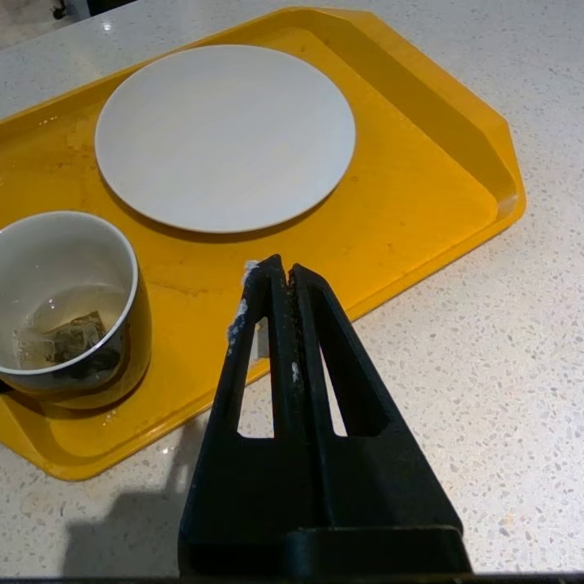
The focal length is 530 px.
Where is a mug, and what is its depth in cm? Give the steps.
Pixel: (54, 266)
Edge pixels: (31, 396), (53, 211)
Span in the image = sqrt((53 - 31)^2 + (396 - 211)^2) = 186 px
Actual span: about 9.5 cm
Distance from the camera = focal length * actual span / span in the image = 530 * 9.5 / 186 = 27.1 cm
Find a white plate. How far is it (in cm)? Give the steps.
Pixel: (227, 124)
Edge pixels: (95, 139), (354, 139)
Span in the image = 354 - 95 = 259 px
Actual span: about 20.2 cm
Distance from the camera = focal length * actual span / span in the image = 530 * 20.2 / 259 = 41.3 cm
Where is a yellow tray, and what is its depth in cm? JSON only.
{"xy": [426, 197], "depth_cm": 40.4}
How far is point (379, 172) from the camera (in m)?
0.417
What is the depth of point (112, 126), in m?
0.421
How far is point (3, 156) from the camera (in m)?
0.429
